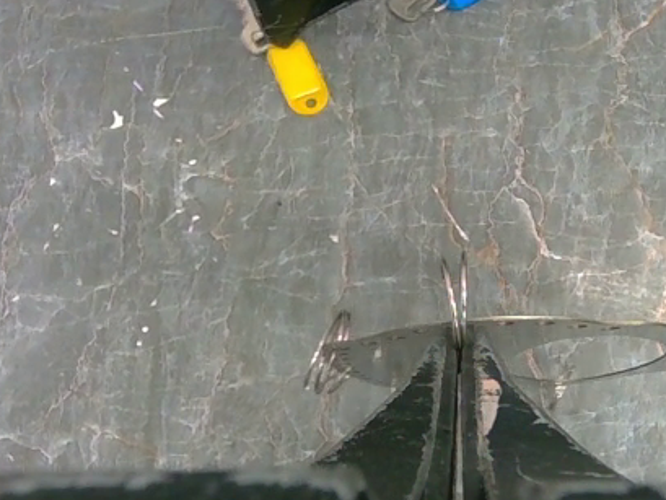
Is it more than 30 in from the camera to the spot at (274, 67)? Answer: No.
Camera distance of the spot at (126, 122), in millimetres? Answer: 406
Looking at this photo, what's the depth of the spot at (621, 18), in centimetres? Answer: 35.5
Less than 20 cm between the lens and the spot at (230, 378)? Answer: No.
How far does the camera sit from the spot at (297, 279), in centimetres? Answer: 35.8
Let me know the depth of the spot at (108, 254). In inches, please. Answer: 15.2
